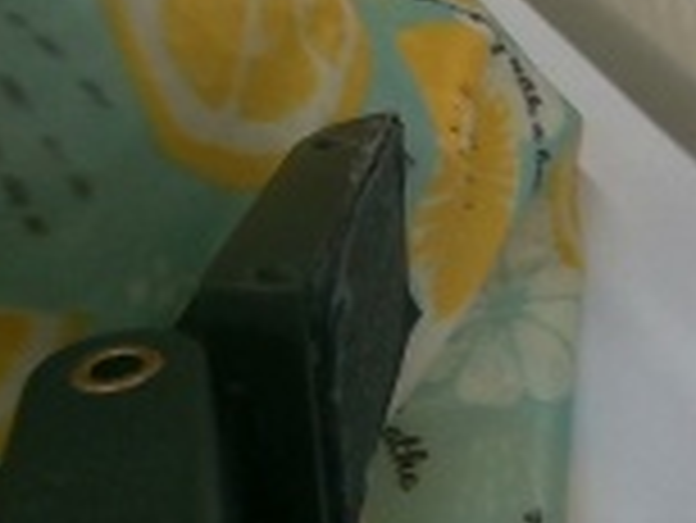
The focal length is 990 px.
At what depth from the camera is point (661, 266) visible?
7.16 inches

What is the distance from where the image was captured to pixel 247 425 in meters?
0.076

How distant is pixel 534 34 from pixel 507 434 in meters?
0.091

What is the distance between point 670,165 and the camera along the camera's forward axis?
19.0 centimetres

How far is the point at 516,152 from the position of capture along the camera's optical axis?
0.527 feet

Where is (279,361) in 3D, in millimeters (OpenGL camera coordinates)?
(-4, -7, -73)

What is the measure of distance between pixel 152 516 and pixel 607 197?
14.8cm

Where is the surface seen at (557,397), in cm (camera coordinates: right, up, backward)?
(3.6, -2.4, -17.2)

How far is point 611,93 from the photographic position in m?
0.202

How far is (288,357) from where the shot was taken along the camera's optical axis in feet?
0.240

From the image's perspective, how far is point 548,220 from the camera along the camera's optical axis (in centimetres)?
17.9

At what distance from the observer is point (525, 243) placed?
177mm

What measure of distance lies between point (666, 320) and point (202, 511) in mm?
135

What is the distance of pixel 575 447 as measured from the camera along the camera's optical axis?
174mm

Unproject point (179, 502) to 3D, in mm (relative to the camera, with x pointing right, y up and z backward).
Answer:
(-9, -13, -60)
